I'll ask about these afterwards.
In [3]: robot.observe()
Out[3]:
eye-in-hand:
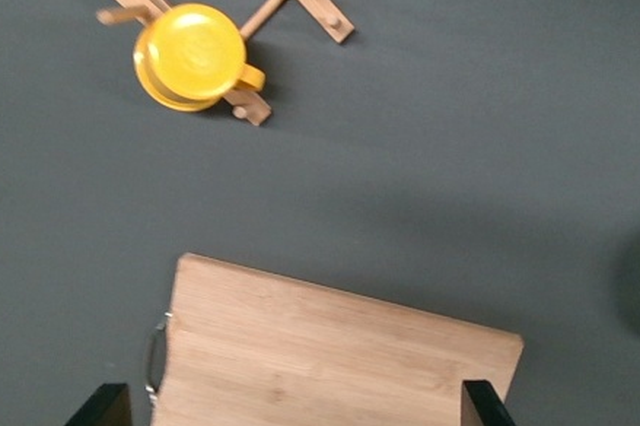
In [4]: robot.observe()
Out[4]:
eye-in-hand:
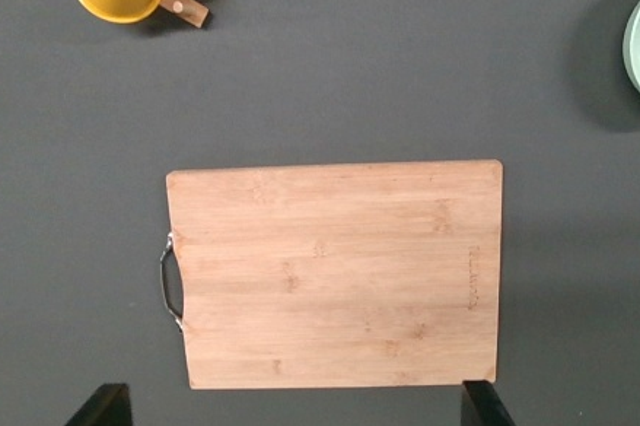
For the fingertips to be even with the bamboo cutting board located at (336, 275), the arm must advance 41.3 cm.
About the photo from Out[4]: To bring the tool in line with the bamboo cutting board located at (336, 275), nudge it right.
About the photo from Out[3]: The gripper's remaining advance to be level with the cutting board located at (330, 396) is 37.8 cm.
